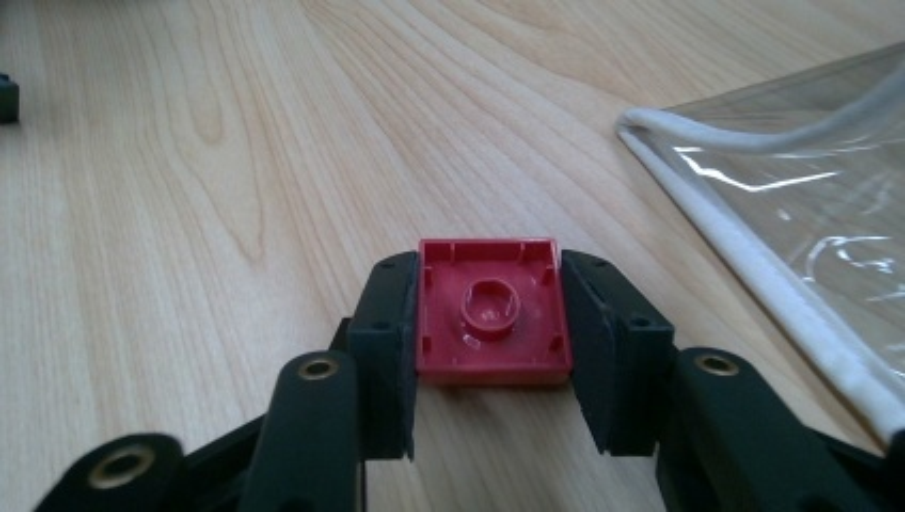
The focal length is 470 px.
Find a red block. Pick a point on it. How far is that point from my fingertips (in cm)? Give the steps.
Where the fingertips would meet: pixel (488, 283), depth ≈ 11.2 cm
Red block: pixel (491, 312), depth ≈ 9.3 cm
Forward = object depth − fingertip depth = 9.3 − 11.2 = -1.9 cm
Right of the fingertips ≈ -0.1 cm
Down from the fingertips ≈ 0.5 cm
Distance = √(forward² + right² + down²) = √((-1.9)² + (-0.1)² + 0.5²) = 2.0 cm
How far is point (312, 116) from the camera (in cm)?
15.1
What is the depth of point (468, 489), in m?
0.095
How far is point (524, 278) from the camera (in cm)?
9.7
